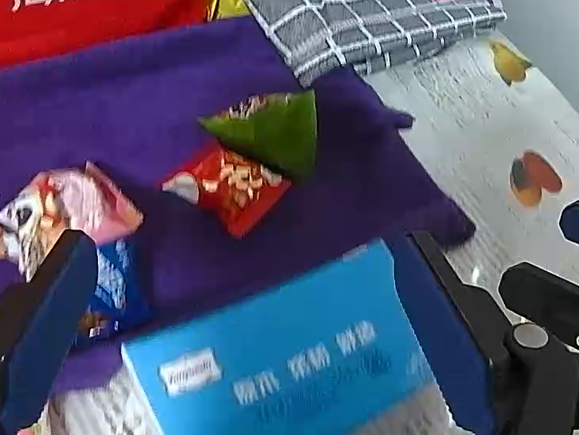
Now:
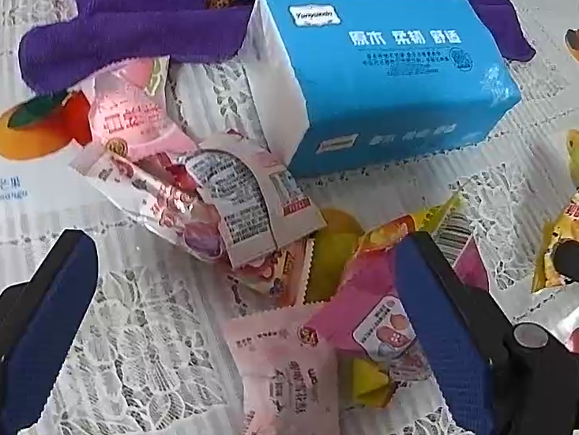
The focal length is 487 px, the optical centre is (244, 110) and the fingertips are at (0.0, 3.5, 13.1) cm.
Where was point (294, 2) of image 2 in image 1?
[164, 357]
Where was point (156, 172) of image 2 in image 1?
out of view
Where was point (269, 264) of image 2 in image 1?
out of view
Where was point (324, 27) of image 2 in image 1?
[202, 389]
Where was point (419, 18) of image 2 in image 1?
[322, 321]
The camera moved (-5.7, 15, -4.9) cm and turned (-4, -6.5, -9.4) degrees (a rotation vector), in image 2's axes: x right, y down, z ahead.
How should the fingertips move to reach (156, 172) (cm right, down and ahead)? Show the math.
In image 1: out of view, so can't triangulate
Estimated depth ≈ 22.2 cm
Right of the camera = (x - centre x) · depth / focal length = (156 - 244) · 22.2 / 487 = -4.0 cm
Down from the camera = (y - centre y) · depth / focal length = (172 - 110) · 22.2 / 487 = 2.8 cm
From the fingertips = (right, down, depth) - fingertips = (-4.0, 2.8, 22.2) - (0.0, 3.5, 13.1) = (-4.0, -0.7, 9.1) cm
Would the fingertips close on that exact spot? no
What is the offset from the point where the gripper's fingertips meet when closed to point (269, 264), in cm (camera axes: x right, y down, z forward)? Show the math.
In image 1: out of view, so can't triangulate
Estimated depth ≈ 21.5 cm
Right of the camera ≈ 1.2 cm
Down from the camera ≈ 7.0 cm
From the fingertips = (right, down, depth) - fingertips = (1.2, 7.0, 21.5) - (0.0, 3.5, 13.1) = (1.2, 3.5, 8.4) cm
Would the fingertips close on that exact spot? no
